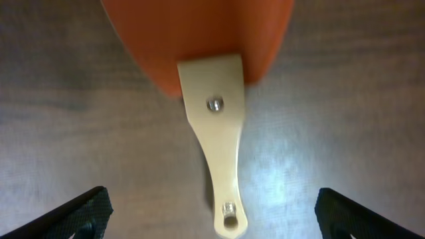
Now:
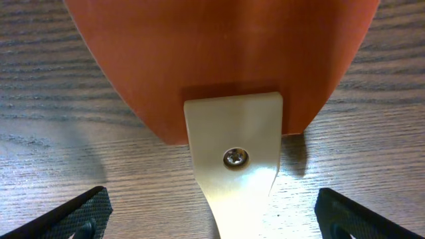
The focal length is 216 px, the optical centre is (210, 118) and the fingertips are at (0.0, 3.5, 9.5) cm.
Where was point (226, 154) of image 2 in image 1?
[209, 101]
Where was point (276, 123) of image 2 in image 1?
[239, 76]
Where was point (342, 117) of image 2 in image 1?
[293, 73]
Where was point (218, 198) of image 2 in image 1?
[205, 134]
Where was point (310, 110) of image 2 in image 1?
[262, 66]
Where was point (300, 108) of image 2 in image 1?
[255, 65]
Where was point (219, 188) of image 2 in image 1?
[205, 128]
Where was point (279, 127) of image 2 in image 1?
[241, 80]
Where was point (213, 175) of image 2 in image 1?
[200, 118]
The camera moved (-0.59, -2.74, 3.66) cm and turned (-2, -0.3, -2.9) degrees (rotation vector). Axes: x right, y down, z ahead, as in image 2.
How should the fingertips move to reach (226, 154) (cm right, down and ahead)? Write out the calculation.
Match in image 1: (209, 101)
Lens distortion: small
Without the rotation = (209, 101) rotated by (2, 0.3, 2.9) degrees = (211, 93)
Parallax in y = 93 - 154 = -61 px
Pixels from centre = 93 - 118 = -25 px
Depth = (focal length · move down - pixels from centre · move ahead) / parallax = (216 · (-2.74) - (-25) · 3.66) / (-61) = (-591.84 - (-91.5)) / (-61) = -500.34 / (-61) = 8.2 cm
Right of the camera = (x - centre x) · depth / focal length = (226 - 210) · 8.2 / 216 = 0.6 cm
Down from the camera = (y - centre y) · depth / focal length = (154 - 118) · 8.2 / 216 = 1.4 cm
Offset = (right, down, depth) - fingertips = (0.6, 1.4, 8.2) - (0.0, 3.5, 9.5) = (0.6, -2.1, -1.3) cm
Between the fingers? no
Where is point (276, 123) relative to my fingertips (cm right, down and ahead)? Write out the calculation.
Match in image 1: (239, 76)
Lens distortion: small
Without the rotation = (239, 76) rotated by (2, 0.3, 2.9) degrees = (243, 70)
Parallax in y = 70 - 123 = -53 px
Pixels from centre = 70 - 118 = -48 px
Depth = (focal length · move down - pixels from centre · move ahead) / parallax = (216 · (-2.74) - (-48) · 3.66) / (-53) = (-591.84 - (-175.68)) / (-53) = -416.16 / (-53) = 7.9 cm
Right of the camera = (x - centre x) · depth / focal length = (276 - 210) · 7.9 / 216 = 2.4 cm
Down from the camera = (y - centre y) · depth / focal length = (123 - 118) · 7.9 / 216 = 0.2 cm
Offset = (right, down, depth) - fingertips = (2.4, 0.2, 7.9) - (0.0, 3.5, 9.5) = (2.4, -3.3, -1.6) cm
Between the fingers? no
